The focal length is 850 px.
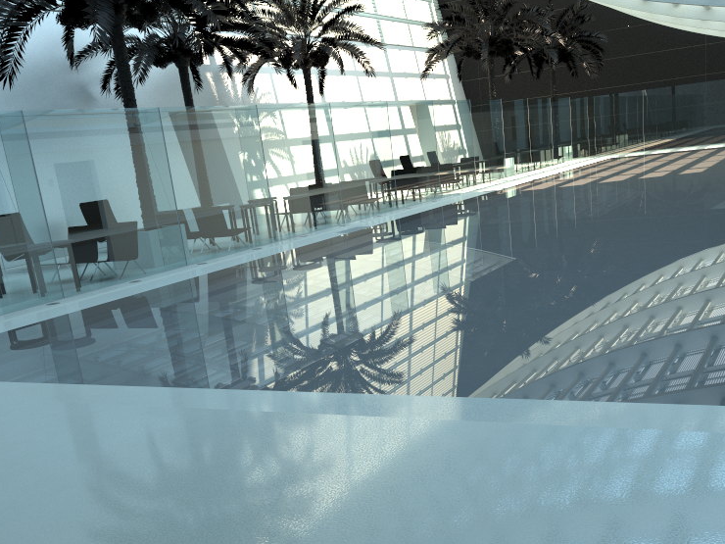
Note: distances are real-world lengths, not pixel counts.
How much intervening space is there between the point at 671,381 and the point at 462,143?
71.2 ft

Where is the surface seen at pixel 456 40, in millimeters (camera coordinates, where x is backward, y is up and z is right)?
(-30843, 7772, 3216)

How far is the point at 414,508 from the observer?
3.84 m

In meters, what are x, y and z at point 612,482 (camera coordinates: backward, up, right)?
(-3.85, -0.97, 1.17)

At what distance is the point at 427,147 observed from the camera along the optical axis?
80.1 feet

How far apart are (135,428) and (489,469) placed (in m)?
2.61

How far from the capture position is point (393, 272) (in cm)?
1187

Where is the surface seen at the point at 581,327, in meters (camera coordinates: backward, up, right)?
(-7.23, -0.47, 1.86)

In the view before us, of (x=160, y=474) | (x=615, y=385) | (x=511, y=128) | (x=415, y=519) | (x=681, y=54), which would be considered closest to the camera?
(x=415, y=519)

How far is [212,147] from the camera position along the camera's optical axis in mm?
16140

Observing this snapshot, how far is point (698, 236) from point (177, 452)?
8899 millimetres

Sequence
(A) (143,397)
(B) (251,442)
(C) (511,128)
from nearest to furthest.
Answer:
(B) (251,442), (A) (143,397), (C) (511,128)

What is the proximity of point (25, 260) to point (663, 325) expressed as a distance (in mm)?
9004

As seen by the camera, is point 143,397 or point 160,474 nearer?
point 160,474

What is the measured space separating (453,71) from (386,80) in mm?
7720

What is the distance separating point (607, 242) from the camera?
482 inches

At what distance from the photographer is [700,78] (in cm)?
3953

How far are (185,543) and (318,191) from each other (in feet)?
51.9

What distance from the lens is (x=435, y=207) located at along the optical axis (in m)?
22.5

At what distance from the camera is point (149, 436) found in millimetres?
5457

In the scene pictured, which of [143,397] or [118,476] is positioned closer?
[118,476]

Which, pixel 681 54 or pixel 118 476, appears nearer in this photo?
pixel 118 476

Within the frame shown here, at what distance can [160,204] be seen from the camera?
14826 mm
